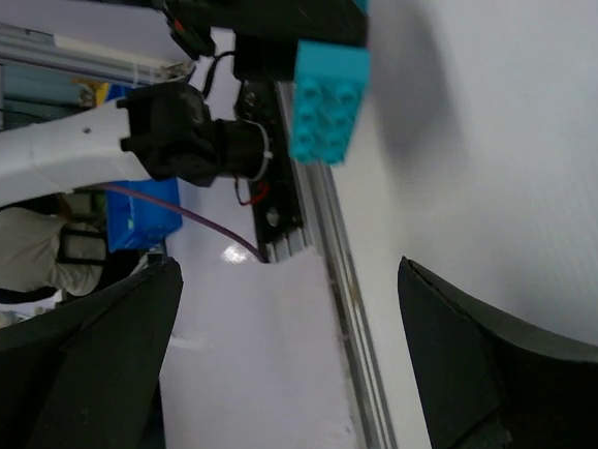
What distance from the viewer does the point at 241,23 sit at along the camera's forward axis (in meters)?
0.18

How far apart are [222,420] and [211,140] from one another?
0.41 metres

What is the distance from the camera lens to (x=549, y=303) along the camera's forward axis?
21.4 centimetres

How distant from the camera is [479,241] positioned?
0.25 meters

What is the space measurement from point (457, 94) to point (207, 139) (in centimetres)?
22.3

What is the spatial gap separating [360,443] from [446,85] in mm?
289

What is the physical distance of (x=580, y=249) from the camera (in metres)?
0.20

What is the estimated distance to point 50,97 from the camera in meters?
3.21

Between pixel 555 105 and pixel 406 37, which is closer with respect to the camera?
pixel 555 105

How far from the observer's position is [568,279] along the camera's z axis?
207 millimetres

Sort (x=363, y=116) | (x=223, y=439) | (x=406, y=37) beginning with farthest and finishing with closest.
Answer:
1. (x=223, y=439)
2. (x=363, y=116)
3. (x=406, y=37)

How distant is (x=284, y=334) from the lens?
43.6 cm

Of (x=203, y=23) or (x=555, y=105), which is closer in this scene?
(x=203, y=23)

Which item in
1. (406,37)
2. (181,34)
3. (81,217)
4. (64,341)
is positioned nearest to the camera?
(64,341)

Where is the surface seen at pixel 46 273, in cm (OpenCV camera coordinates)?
(-130.1, 25.3, 209.8)

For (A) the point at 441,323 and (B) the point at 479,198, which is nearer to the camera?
(A) the point at 441,323

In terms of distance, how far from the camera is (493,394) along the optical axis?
0.07 meters

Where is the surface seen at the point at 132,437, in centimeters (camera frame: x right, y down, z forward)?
(-4.5, 5.7, 10.9)

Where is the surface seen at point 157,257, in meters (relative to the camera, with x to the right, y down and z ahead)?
(-0.285, 0.065, 0.821)

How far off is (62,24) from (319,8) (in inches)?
23.85

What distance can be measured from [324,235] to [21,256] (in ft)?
7.13

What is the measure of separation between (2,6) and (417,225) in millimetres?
648

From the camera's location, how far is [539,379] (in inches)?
2.36
